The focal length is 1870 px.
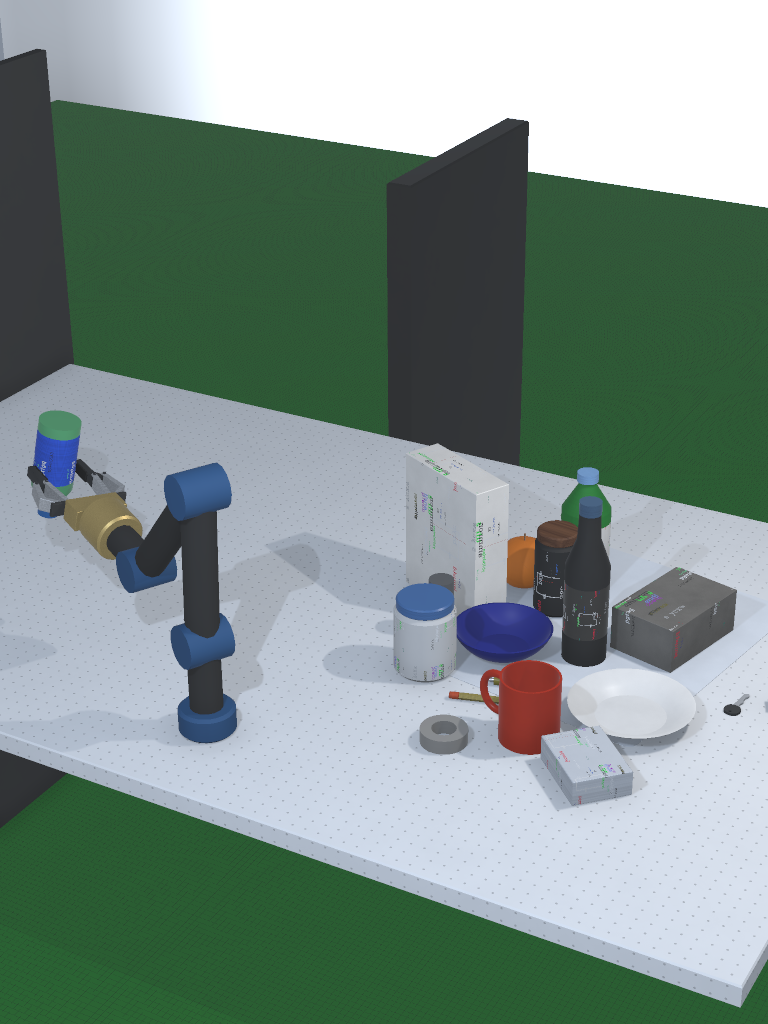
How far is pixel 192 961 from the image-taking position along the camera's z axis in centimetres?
321.8

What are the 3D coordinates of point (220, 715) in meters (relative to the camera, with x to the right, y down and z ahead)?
(-0.203, 0.253, 2.325)

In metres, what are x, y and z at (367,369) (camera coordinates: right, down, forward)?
(-0.049, -0.422, 5.542)

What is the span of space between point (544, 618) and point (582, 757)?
328mm

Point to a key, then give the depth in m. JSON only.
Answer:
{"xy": [735, 706], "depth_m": 2.392}

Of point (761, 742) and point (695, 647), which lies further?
point (695, 647)

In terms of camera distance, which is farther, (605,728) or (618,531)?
(618,531)

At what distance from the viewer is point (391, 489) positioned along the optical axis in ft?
9.714

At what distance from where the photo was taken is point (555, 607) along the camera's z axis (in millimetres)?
2586

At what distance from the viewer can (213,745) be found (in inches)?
91.68

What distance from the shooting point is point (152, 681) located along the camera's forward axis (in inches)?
96.93

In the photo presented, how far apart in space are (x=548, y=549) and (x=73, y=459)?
665 mm

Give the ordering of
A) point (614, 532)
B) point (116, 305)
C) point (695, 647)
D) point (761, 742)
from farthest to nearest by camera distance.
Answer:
1. point (116, 305)
2. point (614, 532)
3. point (695, 647)
4. point (761, 742)

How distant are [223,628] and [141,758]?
191 mm

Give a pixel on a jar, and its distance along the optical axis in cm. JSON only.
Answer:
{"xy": [551, 565], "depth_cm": 255.8}

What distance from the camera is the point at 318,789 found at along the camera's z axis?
2.244m

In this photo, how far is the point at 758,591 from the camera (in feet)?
8.735

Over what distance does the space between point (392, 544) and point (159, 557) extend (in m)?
0.541

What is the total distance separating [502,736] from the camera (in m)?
2.318
